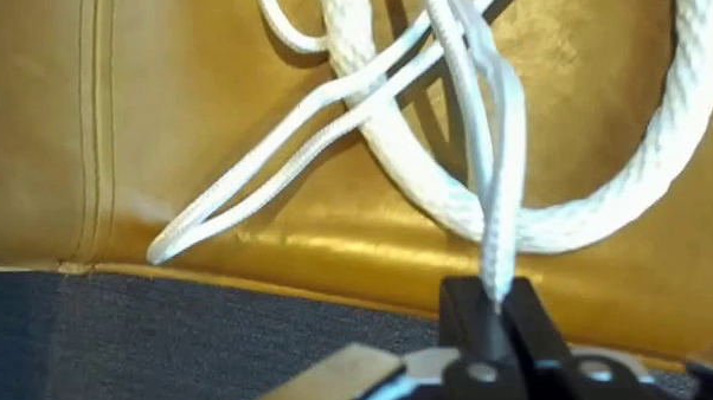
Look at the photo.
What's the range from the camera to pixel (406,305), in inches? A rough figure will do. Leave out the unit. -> 14
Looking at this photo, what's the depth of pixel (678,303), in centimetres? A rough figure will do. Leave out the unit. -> 34
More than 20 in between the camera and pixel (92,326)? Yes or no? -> yes
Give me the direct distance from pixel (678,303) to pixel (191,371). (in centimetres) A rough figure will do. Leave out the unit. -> 92
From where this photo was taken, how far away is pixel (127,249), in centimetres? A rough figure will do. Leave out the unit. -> 35
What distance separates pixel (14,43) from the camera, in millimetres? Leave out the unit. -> 303
